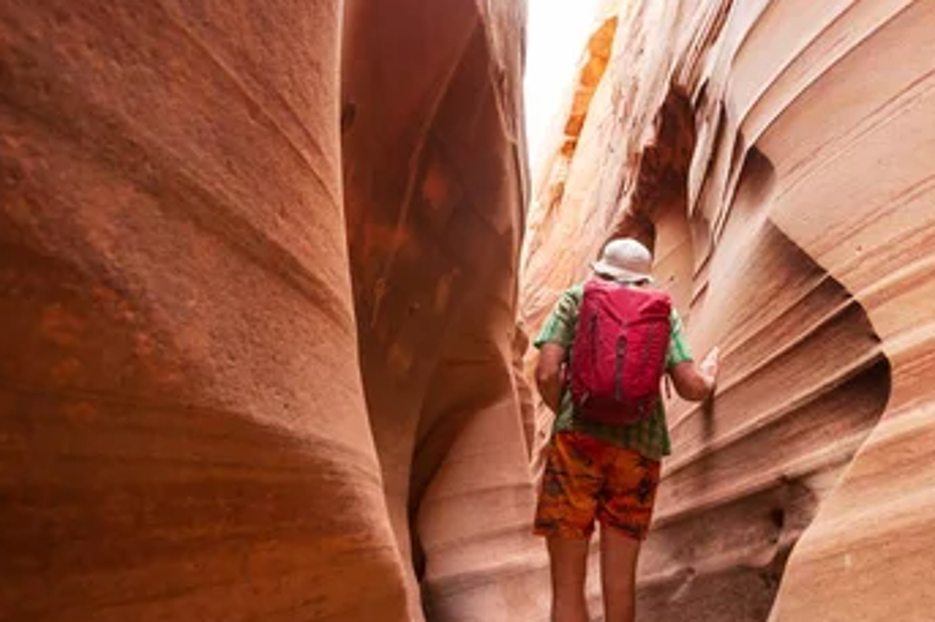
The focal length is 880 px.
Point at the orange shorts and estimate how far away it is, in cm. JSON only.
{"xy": [595, 489], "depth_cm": 321.7}
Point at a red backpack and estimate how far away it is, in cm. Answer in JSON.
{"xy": [617, 353], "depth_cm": 302.7}
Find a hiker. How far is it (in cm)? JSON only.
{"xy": [603, 465], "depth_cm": 321.7}
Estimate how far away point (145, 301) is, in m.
1.416
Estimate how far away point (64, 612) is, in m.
1.427
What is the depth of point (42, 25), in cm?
130.5
